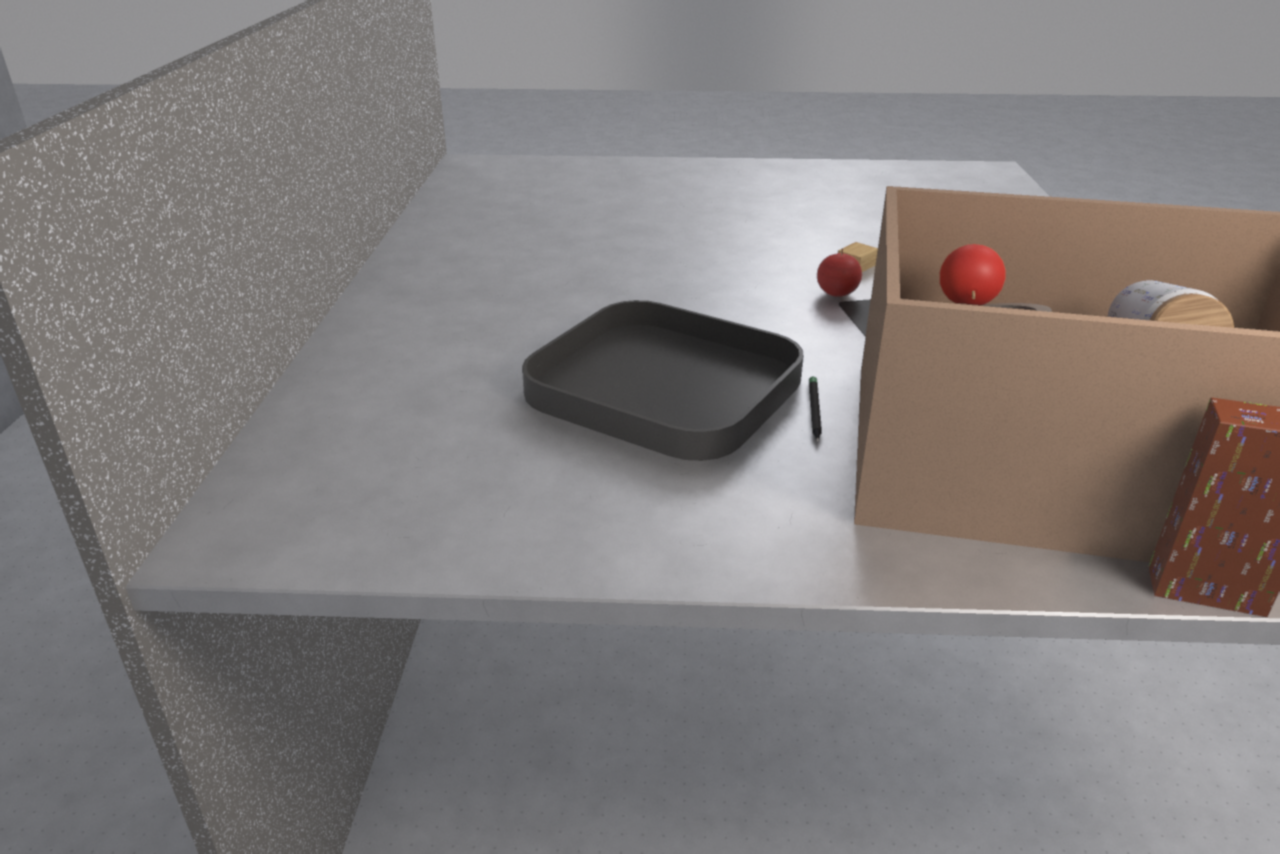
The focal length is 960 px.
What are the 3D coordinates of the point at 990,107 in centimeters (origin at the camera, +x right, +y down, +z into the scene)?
(182.4, -166.2, 499.3)

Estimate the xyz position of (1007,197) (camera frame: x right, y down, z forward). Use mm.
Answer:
(374, -234, 977)

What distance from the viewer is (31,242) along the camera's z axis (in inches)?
26.61

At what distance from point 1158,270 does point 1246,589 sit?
366mm

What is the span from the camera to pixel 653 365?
1126 mm

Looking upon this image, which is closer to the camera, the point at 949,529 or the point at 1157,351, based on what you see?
the point at 1157,351

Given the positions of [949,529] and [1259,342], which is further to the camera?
[949,529]

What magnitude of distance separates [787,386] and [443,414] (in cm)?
37.6

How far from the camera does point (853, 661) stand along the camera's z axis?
65.87 inches

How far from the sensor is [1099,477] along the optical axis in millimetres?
798

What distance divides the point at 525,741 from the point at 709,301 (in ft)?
2.498

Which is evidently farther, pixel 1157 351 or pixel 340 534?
pixel 340 534

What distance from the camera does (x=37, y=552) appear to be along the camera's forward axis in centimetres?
192.2

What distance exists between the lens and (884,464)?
0.835 meters

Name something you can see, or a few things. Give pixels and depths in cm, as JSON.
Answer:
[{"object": "pen", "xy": [815, 407], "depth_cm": 103.1}, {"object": "box", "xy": [1225, 514], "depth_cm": 73.7}]

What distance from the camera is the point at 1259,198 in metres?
3.769

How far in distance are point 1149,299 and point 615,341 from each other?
0.585 metres

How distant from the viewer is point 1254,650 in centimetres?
169.6
